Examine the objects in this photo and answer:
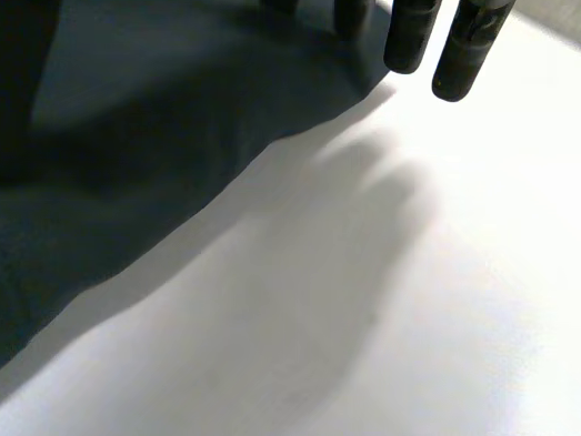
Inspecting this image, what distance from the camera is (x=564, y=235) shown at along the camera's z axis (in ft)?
0.701

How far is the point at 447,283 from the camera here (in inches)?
6.66

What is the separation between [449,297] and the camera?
164 mm

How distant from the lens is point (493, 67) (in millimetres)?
356

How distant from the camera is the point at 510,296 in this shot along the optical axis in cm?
17.3

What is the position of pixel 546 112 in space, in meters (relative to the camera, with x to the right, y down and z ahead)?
(0.186, -0.077, 0.324)

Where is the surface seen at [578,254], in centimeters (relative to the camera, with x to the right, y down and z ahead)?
(13.1, 1.7, 20.6)

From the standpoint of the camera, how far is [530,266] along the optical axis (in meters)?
0.189

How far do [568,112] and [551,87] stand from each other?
42mm

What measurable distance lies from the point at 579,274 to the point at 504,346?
2.65 inches

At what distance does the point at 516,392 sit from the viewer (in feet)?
0.483

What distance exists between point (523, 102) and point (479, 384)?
24.8 cm

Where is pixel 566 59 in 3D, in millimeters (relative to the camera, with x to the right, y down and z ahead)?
(278, -161, 446)

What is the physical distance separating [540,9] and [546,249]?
0.441 metres

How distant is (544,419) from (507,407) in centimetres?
1.2

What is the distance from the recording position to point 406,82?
269 millimetres

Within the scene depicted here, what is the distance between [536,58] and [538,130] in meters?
0.163

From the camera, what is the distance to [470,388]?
0.473 feet
